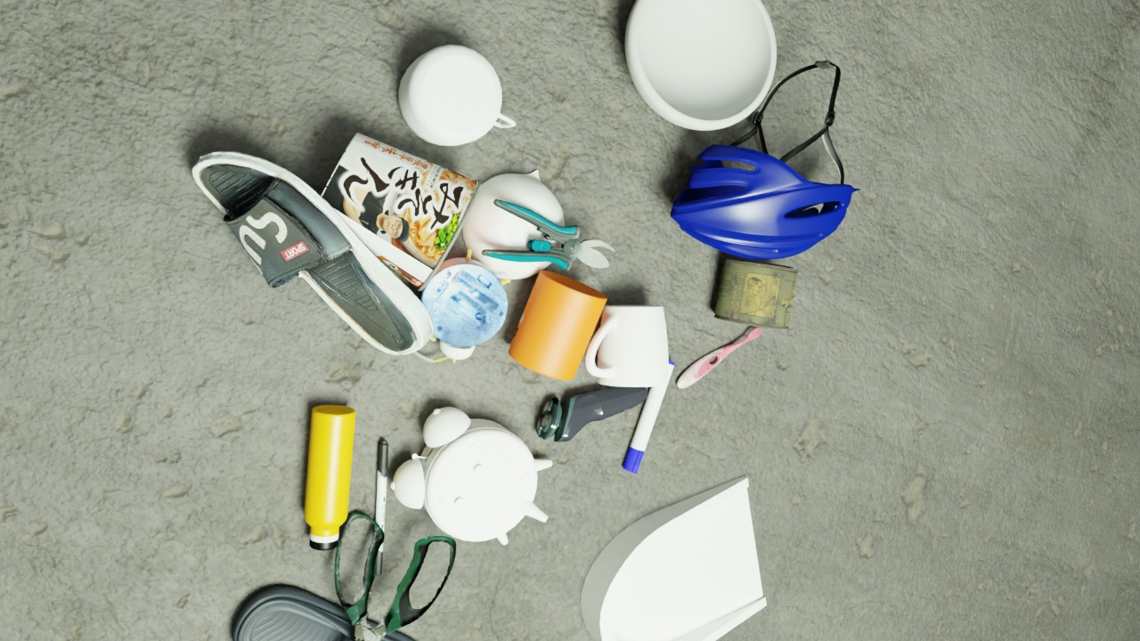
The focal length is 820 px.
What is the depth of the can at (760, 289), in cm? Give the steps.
Opposite edges: (717, 287), (793, 299)
Real size across the line of sight ~ 9.2 cm
Size in pixels = sqrt((793 - 717)**2 + (299 - 287)**2) = 77 px
Depth = focal length * real size / size in pixels = 820 * 9.2 / 77 = 98.0 cm
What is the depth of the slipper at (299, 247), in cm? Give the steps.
Opposite edges: (208, 153), (408, 354)
Real size across the line of sight ~ 26.5 cm
Size in pixels = sqrt((408 - 208)**2 + (354 - 153)**2) = 284 px
Depth = focal length * real size / size in pixels = 820 * 26.5 / 284 = 76.5 cm
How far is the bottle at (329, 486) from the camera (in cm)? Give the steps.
Opposite edges: (334, 404), (324, 550)
Real size across the line of sight ~ 14.8 cm
Size in pixels = sqrt((334 - 324)**2 + (550 - 404)**2) = 146 px
Depth = focal length * real size / size in pixels = 820 * 14.8 / 146 = 83.1 cm
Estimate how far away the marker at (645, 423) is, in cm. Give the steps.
Opposite edges: (669, 359), (630, 472)
Real size across the line of sight ~ 14.4 cm
Size in pixels = sqrt((669 - 630)**2 + (472 - 359)**2) = 120 px
Depth = focal length * real size / size in pixels = 820 * 14.4 / 120 = 98.4 cm
